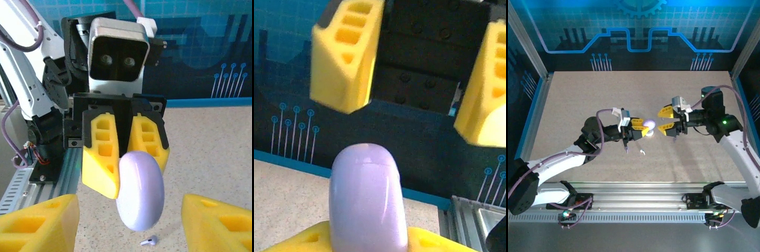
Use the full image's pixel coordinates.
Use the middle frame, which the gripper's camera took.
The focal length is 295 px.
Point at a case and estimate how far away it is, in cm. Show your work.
Location: (367, 227)
Edge pixels: (330, 231), (406, 224)
Size in pixels = √((406 − 330)² + (231 − 224)²) = 76 px
Physical size ≈ 1.9 cm
Distance from the camera = focal length × physical size / size in pixels = 295 × 1.9 / 76 = 7.4 cm
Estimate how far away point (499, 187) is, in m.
0.693
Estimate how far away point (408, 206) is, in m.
0.648
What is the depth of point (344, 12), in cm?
13.6
